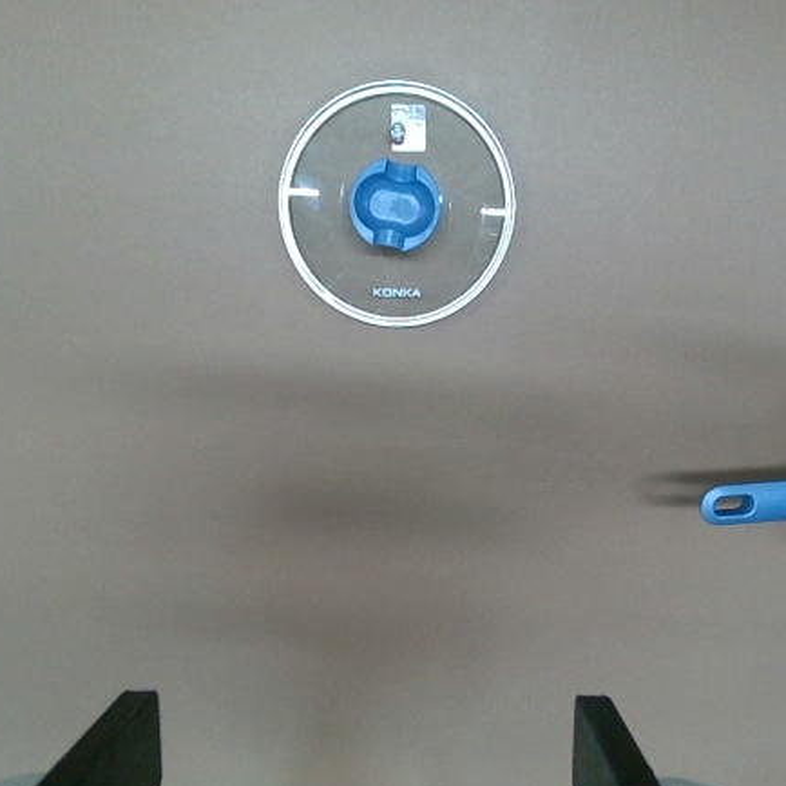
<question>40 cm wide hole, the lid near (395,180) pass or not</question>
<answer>yes</answer>
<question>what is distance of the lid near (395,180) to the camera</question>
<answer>~46.1 cm</answer>
